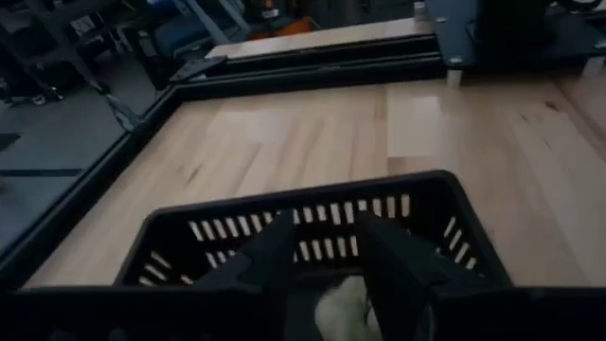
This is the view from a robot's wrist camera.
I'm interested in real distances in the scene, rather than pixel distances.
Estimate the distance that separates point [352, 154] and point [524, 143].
11.9 cm

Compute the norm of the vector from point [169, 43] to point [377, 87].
182.0 cm

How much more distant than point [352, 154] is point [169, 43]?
151.9 cm

